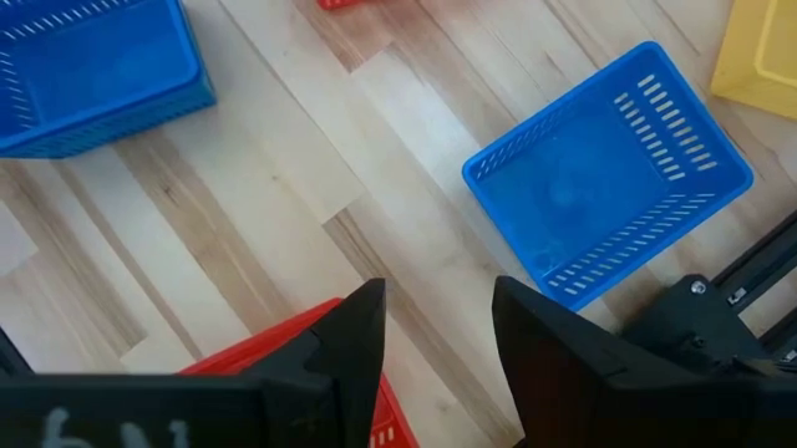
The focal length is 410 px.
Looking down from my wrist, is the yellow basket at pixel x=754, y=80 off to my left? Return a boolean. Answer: False
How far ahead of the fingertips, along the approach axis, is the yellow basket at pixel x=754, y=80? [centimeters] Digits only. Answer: 19.4
